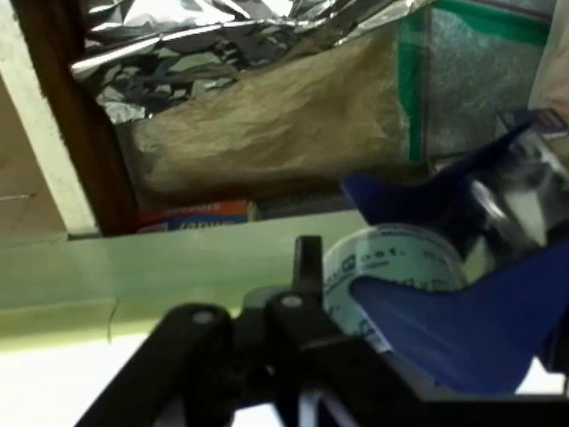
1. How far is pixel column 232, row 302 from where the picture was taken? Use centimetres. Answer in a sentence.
Measured from the camera, pixel column 232, row 302 is 26.9 centimetres away.
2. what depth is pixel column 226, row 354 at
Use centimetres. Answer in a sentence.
The distance from the camera to pixel column 226, row 354 is 11.4 centimetres.
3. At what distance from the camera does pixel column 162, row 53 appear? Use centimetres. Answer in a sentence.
The distance from the camera to pixel column 162, row 53 is 37.2 centimetres.
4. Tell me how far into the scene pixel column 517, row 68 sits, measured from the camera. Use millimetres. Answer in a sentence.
Looking through the camera, pixel column 517, row 68 is about 398 millimetres away.
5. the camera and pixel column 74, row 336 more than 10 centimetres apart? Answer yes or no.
Yes
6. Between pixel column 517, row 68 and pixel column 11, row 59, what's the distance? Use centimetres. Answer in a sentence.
The direct distance between pixel column 517, row 68 and pixel column 11, row 59 works out to 32.8 centimetres.
